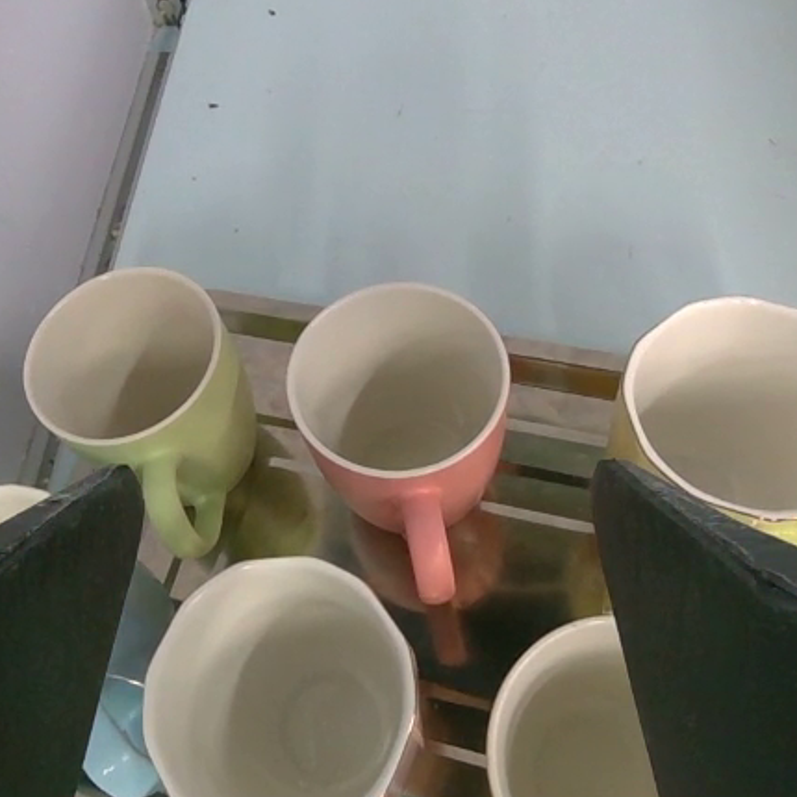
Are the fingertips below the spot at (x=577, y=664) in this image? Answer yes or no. No.
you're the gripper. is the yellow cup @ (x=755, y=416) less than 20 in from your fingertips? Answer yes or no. yes
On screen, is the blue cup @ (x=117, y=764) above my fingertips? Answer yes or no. No.
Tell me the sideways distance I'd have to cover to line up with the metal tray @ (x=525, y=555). Around 7.1 cm to the right.
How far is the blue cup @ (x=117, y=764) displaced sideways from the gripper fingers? Roughly 7.6 cm to the left for the blue cup @ (x=117, y=764).
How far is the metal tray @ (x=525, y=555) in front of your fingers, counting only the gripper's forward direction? Approx. 8.9 cm.
